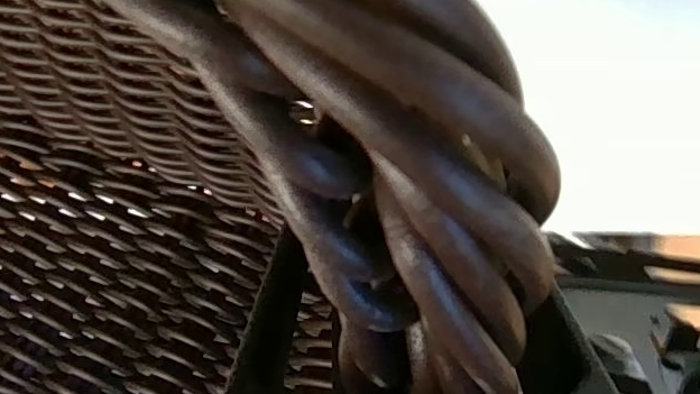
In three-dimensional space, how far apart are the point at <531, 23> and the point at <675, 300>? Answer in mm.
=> Looks like 161 millimeters.
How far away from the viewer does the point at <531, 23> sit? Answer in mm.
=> Roughly 383 millimeters.
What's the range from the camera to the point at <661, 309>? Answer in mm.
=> Roughly 383 millimeters from the viewpoint.
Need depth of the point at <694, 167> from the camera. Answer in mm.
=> That's 388 millimeters.
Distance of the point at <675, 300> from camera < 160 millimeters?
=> No
